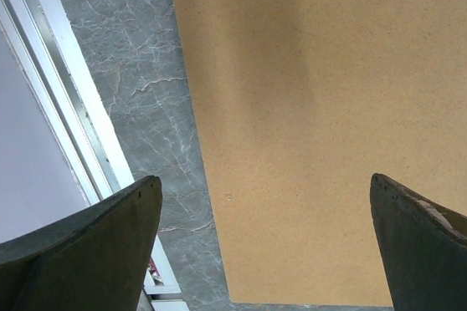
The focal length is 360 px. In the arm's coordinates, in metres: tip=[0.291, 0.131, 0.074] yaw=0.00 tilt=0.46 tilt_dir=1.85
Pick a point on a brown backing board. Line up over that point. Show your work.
Brown backing board: at (404, 56)
Where the gripper would land: (279, 121)
Gap right in the picture: about 0.064 m
Gap up in the picture: about 0.039 m
Picture right, in the arm's axes = (cos(yaw), sin(yaw)) = (cos(0.00), sin(0.00)) = (1.000, 0.000)
Picture up, in the arm's axes = (-sin(yaw), cos(yaw)) = (0.000, 1.000)
Move = gap right * picture right + gap up * picture up = 0.064 * (1.000, 0.000) + 0.039 * (0.000, 1.000) = (0.064, 0.039) m
Target = tip + move = (0.291, 0.131) + (0.064, 0.039) = (0.355, 0.170) m
Distance to move = sqrt(0.064^2 + 0.039^2) = 0.075 m
Lined up to begin with (within 0.02 m)? 0.075 >= 0.02, so no
